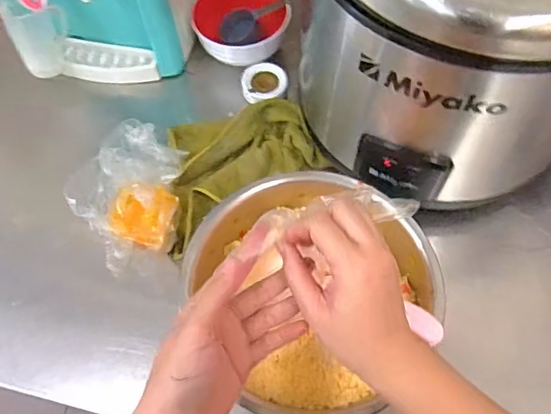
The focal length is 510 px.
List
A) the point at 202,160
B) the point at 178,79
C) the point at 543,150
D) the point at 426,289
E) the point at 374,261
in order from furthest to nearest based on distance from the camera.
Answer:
1. the point at 178,79
2. the point at 202,160
3. the point at 543,150
4. the point at 426,289
5. the point at 374,261

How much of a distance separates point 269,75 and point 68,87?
35.5 cm

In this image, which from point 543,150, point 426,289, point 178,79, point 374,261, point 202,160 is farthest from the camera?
point 178,79

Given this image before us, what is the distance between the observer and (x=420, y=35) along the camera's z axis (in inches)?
17.84

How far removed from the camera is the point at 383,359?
0.358 metres

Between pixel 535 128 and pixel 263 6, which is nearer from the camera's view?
pixel 535 128

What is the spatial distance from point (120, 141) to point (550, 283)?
601mm

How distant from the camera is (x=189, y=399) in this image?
0.327 m

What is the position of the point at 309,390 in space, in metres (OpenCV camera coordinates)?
(0.037, 0.199, 0.550)

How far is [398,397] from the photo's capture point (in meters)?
0.358

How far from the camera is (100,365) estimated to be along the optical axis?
0.613 metres

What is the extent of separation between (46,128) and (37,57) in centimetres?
12.2

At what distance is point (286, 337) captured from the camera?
1.311 ft

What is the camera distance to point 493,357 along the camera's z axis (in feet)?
1.994

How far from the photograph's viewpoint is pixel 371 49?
21.48 inches

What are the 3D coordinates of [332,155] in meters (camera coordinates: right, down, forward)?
(0.077, -0.071, 0.695)

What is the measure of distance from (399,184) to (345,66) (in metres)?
0.154

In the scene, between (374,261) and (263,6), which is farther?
(263,6)

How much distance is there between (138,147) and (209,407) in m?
0.452

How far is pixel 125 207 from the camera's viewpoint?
0.686 metres

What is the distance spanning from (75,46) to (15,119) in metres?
0.159

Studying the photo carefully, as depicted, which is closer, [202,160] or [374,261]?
[374,261]

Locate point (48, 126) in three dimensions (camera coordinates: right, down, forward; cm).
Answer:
(-37.5, -13.3, 84.0)
